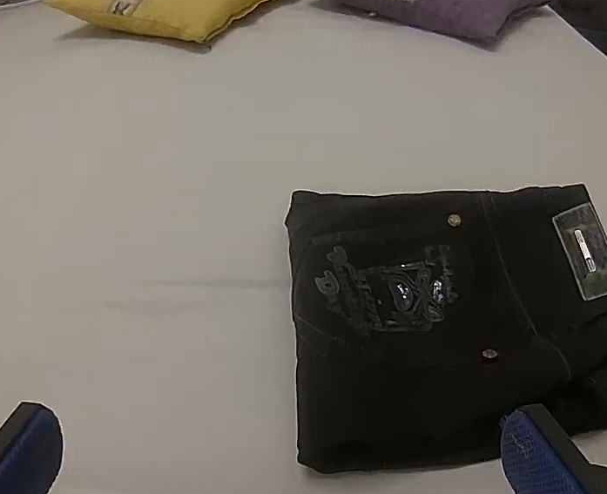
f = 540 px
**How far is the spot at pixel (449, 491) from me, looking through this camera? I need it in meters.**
Roughly 0.294 m from the viewpoint.

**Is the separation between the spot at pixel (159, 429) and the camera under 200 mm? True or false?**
false

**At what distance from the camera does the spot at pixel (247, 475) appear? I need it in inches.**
It's about 12.0 in away.

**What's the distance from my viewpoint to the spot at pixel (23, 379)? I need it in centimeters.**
Around 35.5 cm.

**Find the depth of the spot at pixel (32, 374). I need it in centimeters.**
It's about 36.0 cm away.

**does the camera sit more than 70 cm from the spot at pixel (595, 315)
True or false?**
false

